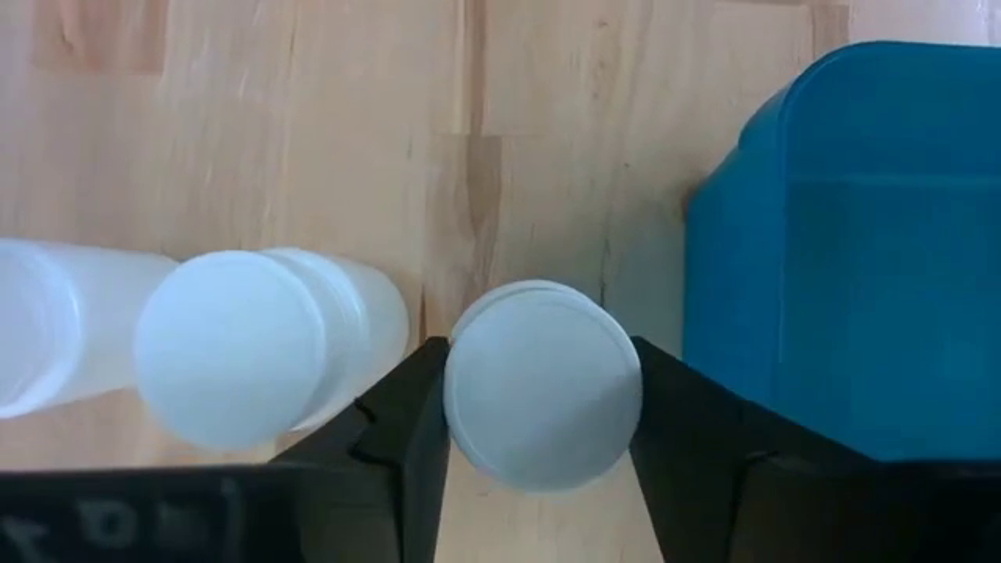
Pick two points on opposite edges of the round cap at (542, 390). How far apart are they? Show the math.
Real size ≈ 3.6 cm
Edges: (542, 291), (542, 490)
Apparent size = 490 - 291 = 199 px
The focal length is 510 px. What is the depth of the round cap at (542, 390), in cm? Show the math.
Depth = focal length · real size / apparent size = 510 · 3.6 / 199 = 9.2 cm
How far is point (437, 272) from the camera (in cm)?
16.3
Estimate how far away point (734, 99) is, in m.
0.163
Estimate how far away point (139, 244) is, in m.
0.164
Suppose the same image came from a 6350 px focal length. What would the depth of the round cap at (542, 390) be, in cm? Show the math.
Depth = focal length · real size / apparent size = 6350 · 3.6 / 199 = 114.9 cm
